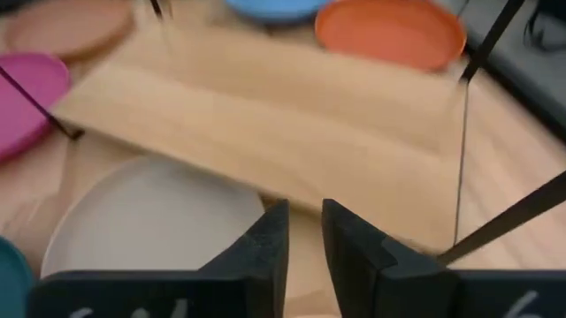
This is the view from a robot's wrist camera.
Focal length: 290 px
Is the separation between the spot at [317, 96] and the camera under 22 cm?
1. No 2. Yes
1
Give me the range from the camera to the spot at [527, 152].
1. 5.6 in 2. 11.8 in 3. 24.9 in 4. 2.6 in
2
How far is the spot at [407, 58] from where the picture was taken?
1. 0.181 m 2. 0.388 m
2
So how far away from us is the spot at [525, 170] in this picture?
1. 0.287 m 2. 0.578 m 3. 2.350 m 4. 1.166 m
1
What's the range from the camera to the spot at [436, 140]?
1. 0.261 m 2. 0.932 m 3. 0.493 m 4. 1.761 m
1
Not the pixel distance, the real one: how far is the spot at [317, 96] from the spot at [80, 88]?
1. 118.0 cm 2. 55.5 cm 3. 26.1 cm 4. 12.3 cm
3
